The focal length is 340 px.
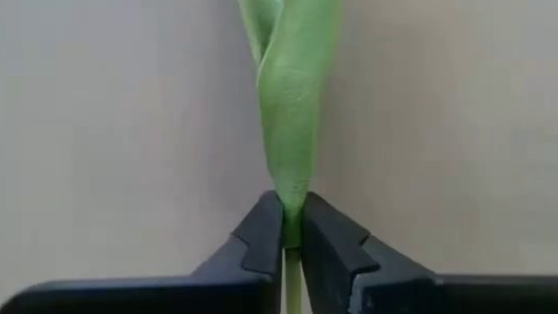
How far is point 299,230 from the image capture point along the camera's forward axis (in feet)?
0.31

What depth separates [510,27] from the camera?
10.4cm

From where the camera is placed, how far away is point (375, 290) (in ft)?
0.18

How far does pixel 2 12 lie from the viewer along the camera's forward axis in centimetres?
13.1

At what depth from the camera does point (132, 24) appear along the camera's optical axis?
0.403 ft

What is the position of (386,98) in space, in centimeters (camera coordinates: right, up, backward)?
(3.4, 1.9, -11.0)

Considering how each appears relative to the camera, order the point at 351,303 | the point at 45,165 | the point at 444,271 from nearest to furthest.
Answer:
the point at 351,303 < the point at 444,271 < the point at 45,165

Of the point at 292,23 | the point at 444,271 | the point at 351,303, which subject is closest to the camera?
the point at 351,303

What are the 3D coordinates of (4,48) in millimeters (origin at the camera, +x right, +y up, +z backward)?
(-111, 44, -132)

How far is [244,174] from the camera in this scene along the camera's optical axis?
0.12m

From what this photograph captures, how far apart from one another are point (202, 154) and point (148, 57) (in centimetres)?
4.1

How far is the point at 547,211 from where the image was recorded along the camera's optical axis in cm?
10.5

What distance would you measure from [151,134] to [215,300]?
9.9 cm

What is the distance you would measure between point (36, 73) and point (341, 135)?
12.1cm

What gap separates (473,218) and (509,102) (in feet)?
0.12

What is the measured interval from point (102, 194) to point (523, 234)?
0.466 ft

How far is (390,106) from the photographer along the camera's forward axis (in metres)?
0.11

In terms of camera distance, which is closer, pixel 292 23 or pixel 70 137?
pixel 292 23

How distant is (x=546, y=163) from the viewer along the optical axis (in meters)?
0.10

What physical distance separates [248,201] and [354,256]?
0.06 meters

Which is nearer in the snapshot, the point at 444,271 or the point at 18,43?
the point at 444,271

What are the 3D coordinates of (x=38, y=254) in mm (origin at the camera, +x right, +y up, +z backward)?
(-96, -39, -132)

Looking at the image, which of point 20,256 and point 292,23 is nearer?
point 292,23
